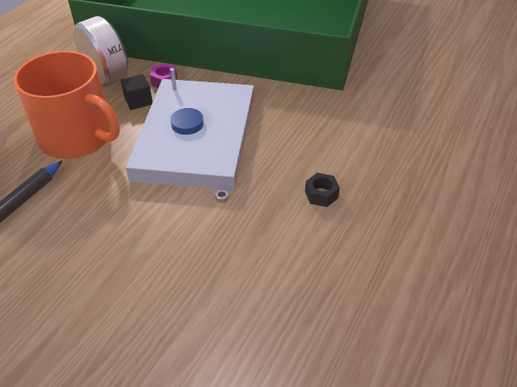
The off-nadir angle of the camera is 43 degrees.
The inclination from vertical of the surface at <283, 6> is 90 degrees.
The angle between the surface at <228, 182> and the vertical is 0 degrees.
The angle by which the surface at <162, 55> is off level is 90 degrees.
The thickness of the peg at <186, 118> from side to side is 0.04 m.
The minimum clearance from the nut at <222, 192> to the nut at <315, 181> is 0.08 m.
